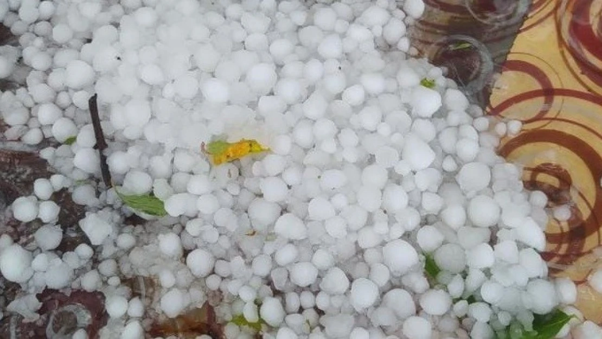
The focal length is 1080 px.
Q: Range to the green leaf fragment near (143,203) in inches? Leave out the unit.
A: 21.1
Q: Give the depth of the yellow leaf near (231,149) relative to the camera. Answer in inches. Leave out the unit.
A: 21.0
Q: Give me the range from the camera to the spot at (115,25). Answer in inches. Leave out the unit.
A: 22.7
Q: I'm checking: the brown twig further than 13 inches from the camera? (Y/N)
A: Y.
